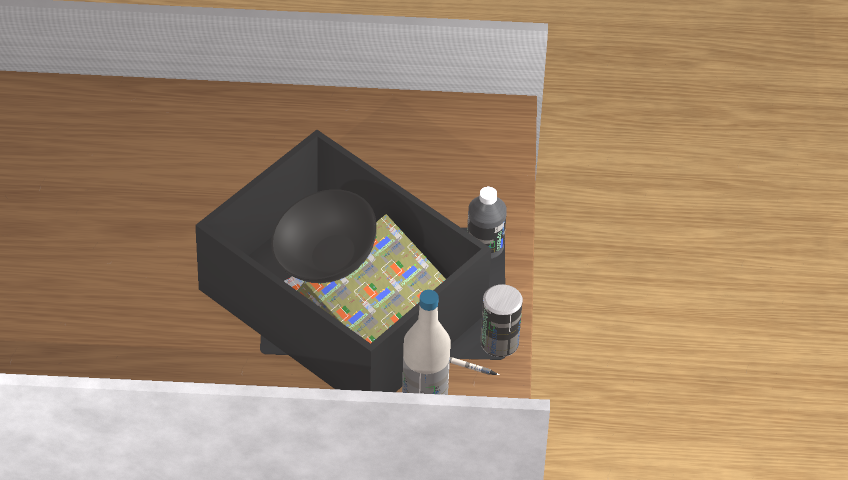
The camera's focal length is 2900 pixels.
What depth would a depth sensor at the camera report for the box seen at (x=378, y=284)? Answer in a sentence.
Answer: The depth of the box seen at (x=378, y=284) is 4.91 meters.
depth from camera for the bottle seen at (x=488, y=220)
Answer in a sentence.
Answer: From the lens, the bottle seen at (x=488, y=220) is about 4.99 meters away.
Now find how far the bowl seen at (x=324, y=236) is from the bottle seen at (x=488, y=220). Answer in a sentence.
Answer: The real-world distance between the bottle seen at (x=488, y=220) and the bowl seen at (x=324, y=236) is approximately 0.29 meters.
